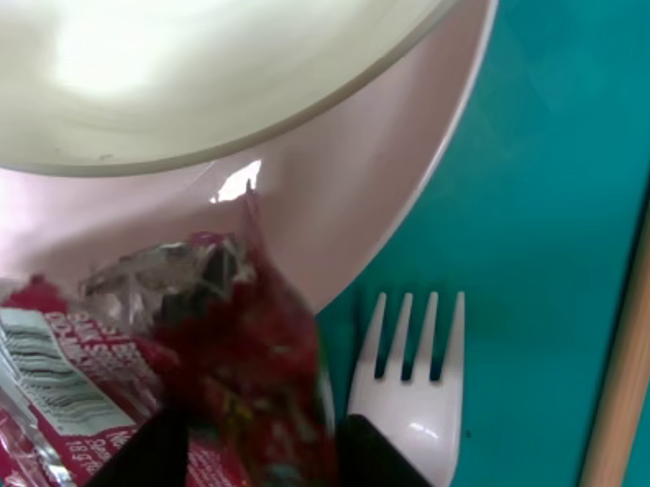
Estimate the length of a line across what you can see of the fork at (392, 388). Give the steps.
Physical size: about 2.4 cm
Edge pixels: (351, 386), (461, 394)
Size in pixels = sqrt((461 - 351)^2 + (394 - 386)^2) = 110 px
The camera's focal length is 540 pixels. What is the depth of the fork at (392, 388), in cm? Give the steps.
Distance = focal length * physical size / size in pixels = 540 * 2.4 / 110 = 11.8 cm
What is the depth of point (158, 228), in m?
0.118
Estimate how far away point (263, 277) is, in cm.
8.7
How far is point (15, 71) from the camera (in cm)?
11.3
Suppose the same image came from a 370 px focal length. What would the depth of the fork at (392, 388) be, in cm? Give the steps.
Distance = focal length * physical size / size in pixels = 370 * 2.4 / 110 = 8.1 cm
